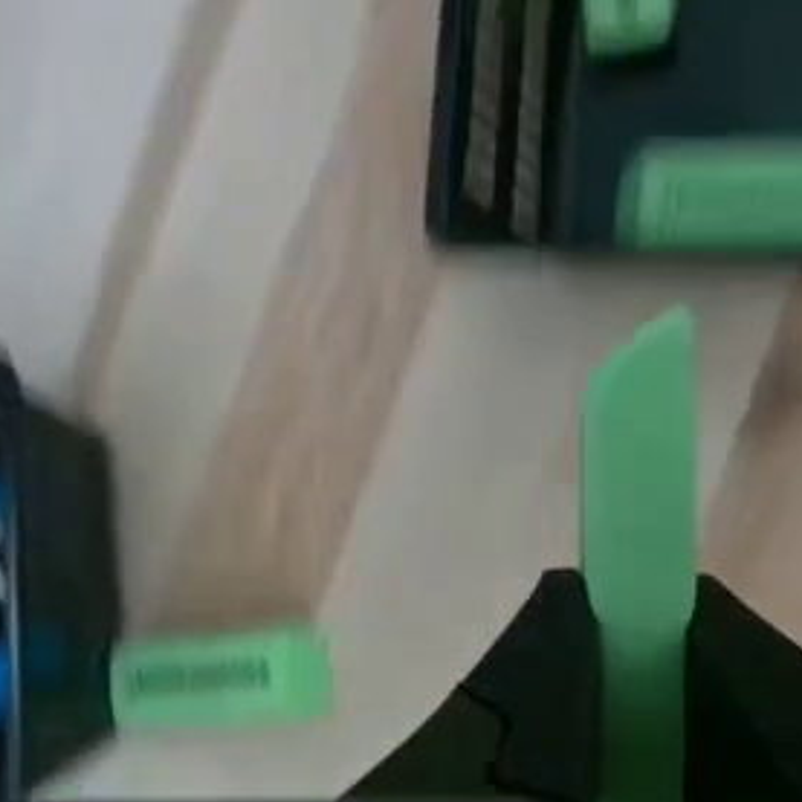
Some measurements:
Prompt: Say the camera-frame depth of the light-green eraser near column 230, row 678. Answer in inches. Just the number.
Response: 9.4

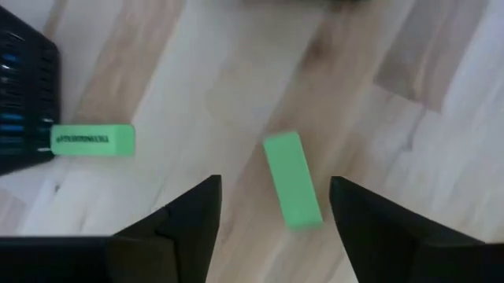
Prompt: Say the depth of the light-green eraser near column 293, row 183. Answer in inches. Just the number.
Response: 5.6

